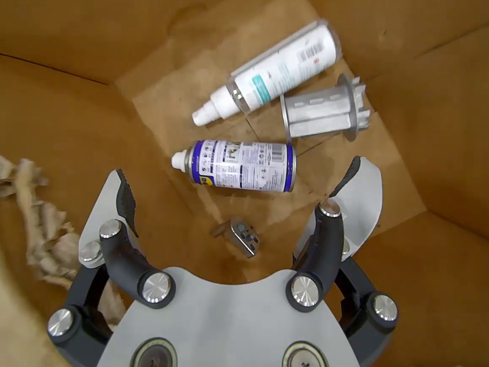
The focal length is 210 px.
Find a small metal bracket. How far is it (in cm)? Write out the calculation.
Pixel: (242, 236)
Endpoints: (220, 223), (258, 247)
Size in pixels = √((258 - 220)² + (247 - 223)²) = 45 px
Real size ≈ 4.6 cm
Depth = focal length × real size / size in pixels = 210 × 4.6 / 45 = 21.5 cm
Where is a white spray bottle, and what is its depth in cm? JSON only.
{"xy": [282, 70], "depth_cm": 16.8}
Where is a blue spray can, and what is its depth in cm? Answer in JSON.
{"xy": [244, 164], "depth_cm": 17.4}
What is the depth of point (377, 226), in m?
0.21
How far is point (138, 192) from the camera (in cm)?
18.1
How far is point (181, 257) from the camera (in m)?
0.18
